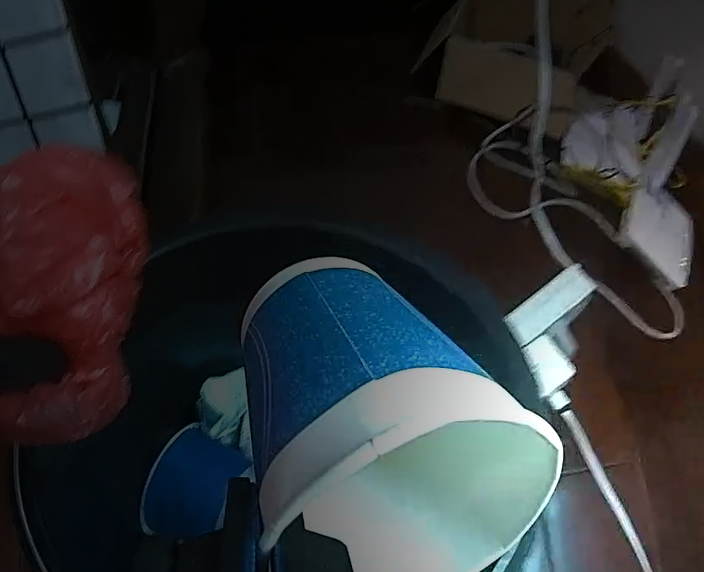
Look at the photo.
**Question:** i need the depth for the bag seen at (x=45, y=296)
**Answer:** Close to 4.6 inches.

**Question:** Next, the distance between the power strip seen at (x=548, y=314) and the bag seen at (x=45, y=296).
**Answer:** ~17.4 inches

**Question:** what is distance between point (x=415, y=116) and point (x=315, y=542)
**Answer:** Best guess: 28.7 inches.

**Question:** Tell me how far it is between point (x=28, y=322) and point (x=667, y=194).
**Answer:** That's roughly 31.6 inches.

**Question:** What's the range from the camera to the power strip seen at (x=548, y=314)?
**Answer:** I'd say 18.5 inches.

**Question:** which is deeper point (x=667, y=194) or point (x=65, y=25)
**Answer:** Point (x=667, y=194), by depth.

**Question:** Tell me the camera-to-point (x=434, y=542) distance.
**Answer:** It's roughly 5.3 inches from the lens.

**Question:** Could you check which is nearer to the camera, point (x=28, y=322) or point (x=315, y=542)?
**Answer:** Closer: point (x=315, y=542)

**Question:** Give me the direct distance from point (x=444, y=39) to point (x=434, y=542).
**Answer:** Straight line: 31.5 inches.

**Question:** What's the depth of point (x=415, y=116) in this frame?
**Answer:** Point (x=415, y=116) sits about 29.4 inches away.

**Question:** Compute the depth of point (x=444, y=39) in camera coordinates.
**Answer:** The camera is 30.3 inches from point (x=444, y=39).

